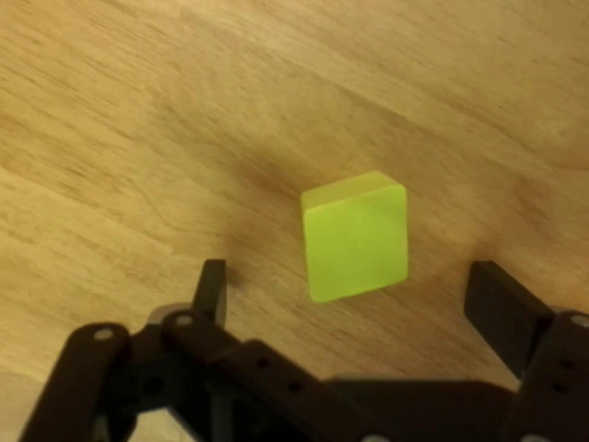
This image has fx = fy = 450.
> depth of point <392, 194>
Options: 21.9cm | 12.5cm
12.5cm
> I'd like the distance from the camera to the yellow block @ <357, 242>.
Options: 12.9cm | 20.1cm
12.9cm
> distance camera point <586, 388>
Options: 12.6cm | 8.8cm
8.8cm
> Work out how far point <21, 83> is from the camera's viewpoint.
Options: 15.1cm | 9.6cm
15.1cm
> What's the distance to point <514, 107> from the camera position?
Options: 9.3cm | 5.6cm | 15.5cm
15.5cm
